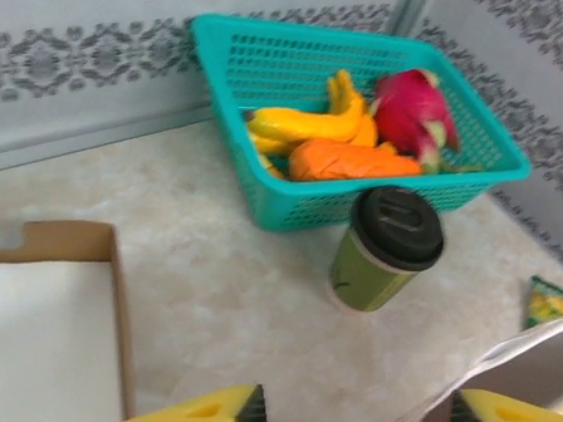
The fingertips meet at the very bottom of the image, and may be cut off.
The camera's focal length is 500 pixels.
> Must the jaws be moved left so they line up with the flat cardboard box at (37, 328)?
yep
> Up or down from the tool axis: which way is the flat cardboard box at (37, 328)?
down
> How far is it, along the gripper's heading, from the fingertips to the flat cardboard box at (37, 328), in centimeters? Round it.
22 cm
